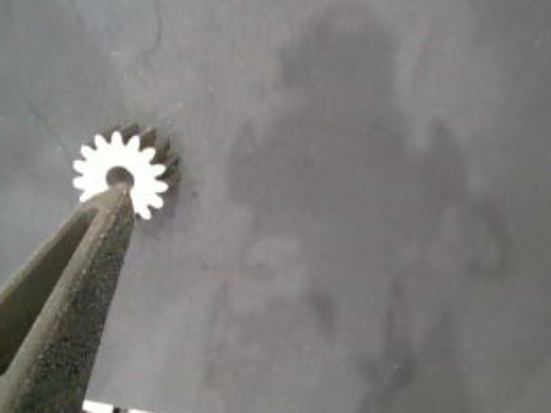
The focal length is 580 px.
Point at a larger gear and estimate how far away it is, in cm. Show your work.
Position in the image: (128, 157)
Endpoints: (81, 155), (175, 181)
Apparent span = sqrt((175 - 81)^2 + (181 - 155)^2) = 98 px
Real span ≈ 5.0 cm
Depth = focal length * real span / apparent span = 580 * 5.0 / 98 = 29.6 cm
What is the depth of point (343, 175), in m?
0.328
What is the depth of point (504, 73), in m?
0.305
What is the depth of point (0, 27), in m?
0.310
